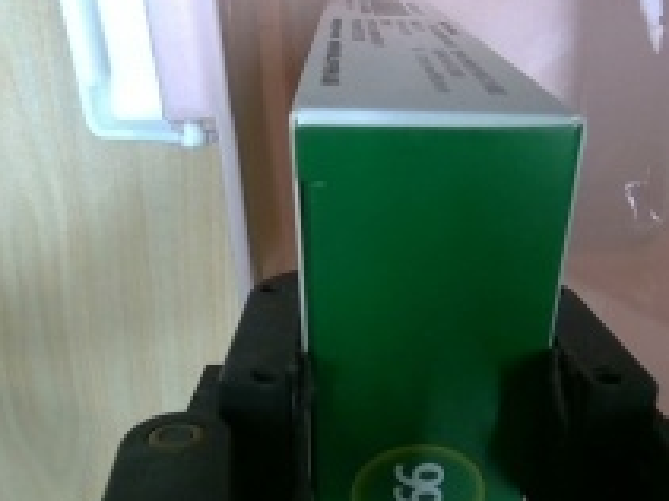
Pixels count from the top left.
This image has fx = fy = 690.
depth of the spot at (420, 407)
Give it in m. Just the number.

0.083

What's the distance to the spot at (194, 71) from the camera position? Give it in m. Just the number.

0.112

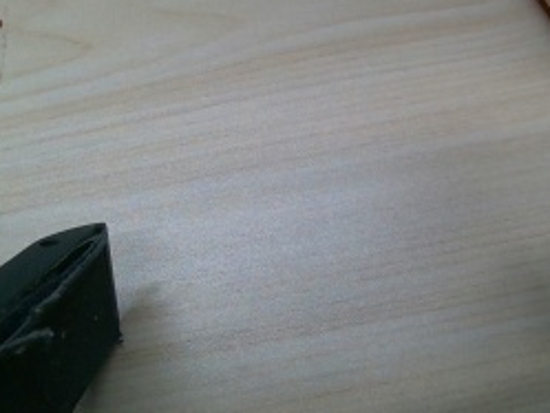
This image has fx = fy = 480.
depth of the spot at (272, 334)
Give it in m. Just the number.

0.096

What's the distance to the spot at (111, 155) from the camera position? Give it in m. Just the number.

0.118

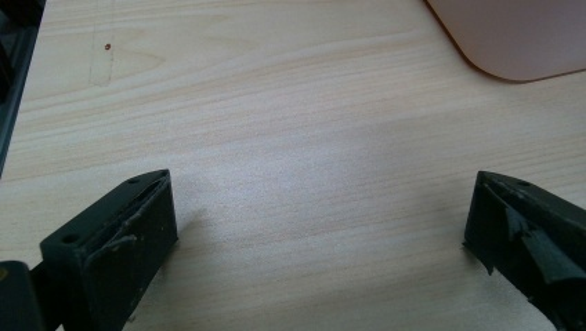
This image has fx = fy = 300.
depth of the spot at (274, 128)
Give it in m. Just the number.

0.115

What's the distance to the spot at (503, 167) from the camera position? Give it in m. Just the number.

0.106

